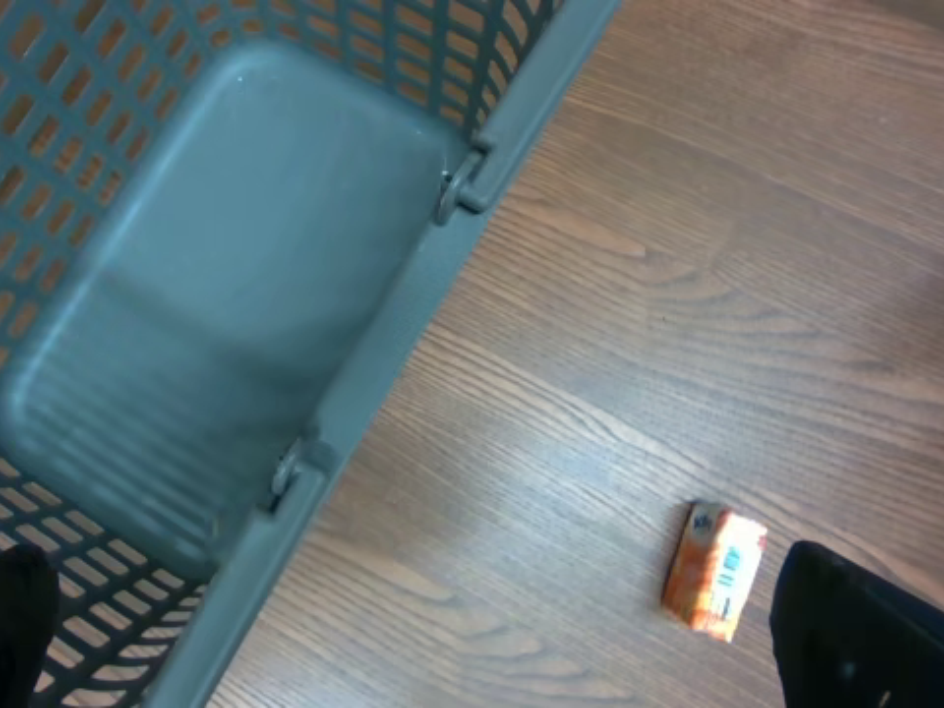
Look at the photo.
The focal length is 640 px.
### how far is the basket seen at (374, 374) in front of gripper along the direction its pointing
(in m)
Around 0.099 m.

